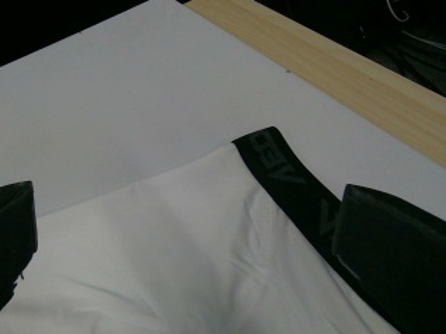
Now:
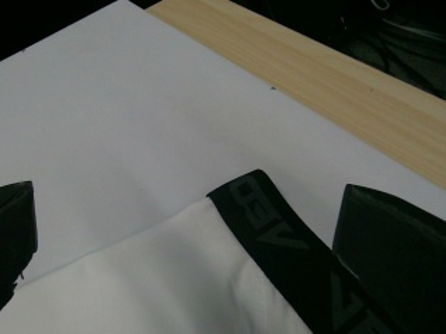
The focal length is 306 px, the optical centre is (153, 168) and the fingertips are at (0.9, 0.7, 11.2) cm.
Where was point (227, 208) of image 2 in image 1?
[247, 152]
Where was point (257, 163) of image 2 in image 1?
[271, 124]
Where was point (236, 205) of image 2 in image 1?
[253, 150]
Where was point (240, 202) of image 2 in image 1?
[257, 149]
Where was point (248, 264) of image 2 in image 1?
[261, 191]
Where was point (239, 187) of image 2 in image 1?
[256, 138]
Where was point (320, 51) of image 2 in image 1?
[331, 46]
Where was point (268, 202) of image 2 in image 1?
[278, 150]
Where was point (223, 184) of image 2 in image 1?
[244, 135]
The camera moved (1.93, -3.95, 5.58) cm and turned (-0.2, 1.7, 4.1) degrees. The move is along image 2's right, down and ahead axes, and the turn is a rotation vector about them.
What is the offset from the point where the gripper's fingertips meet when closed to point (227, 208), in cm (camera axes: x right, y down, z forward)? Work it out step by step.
Same point in image 1: (247, 152)
Lens distortion: small
Corrected for the turn = (247, 152) rotated by (0.2, -1.7, -4.1) degrees = (236, 145)
Disparity in y = 145 - 208 = -63 px
Pixels from centre = 145 - 168 = -23 px
Depth = (focal length · move down - pixels from centre · move ahead) / disparity = (306 · (-3.95) - (-23) · 5.58) / (-63) = (-1208.7 - (-128.34)) / (-63) = -1080.36 / (-63) = 17.1 cm
Right of the camera = (x - centre x) · depth / focal length = (227 - 153) · 17.1 / 306 = 4.1 cm
Down from the camera = (y - centre y) · depth / focal length = (208 - 168) · 17.1 / 306 = 2.2 cm
Offset = (right, down, depth) - fingertips = (4.1, 2.2, 17.1) - (0.9, 0.7, 11.2) = (3.2, 1.5, 5.9) cm
Would the fingertips close on that exact spot? no
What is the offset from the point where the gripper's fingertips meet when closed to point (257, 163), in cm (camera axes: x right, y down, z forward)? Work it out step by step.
Same point in image 1: (271, 124)
Lens distortion: small
Corrected for the turn = (271, 124) rotated by (0.2, -1.7, -4.1) degrees = (257, 115)
Disparity in y = 115 - 163 = -48 px
Pixels from centre = 115 - 168 = -53 px
Depth = (focal length · move down - pixels from centre · move ahead) / disparity = (306 · (-3.95) - (-53) · 5.58) / (-48) = (-1208.7 - (-295.74)) / (-48) = -912.96 / (-48) = 19.0 cm
Right of the camera = (x - centre x) · depth / focal length = (257 - 153) · 19.0 / 306 = 6.5 cm
Down from the camera = (y - centre y) · depth / focal length = (163 - 168) · 19.0 / 306 = -0.3 cm
Offset = (right, down, depth) - fingertips = (6.5, -0.3, 19.0) - (0.9, 0.7, 11.2) = (5.6, -1.0, 7.8) cm
Would the fingertips close on that exact spot? no
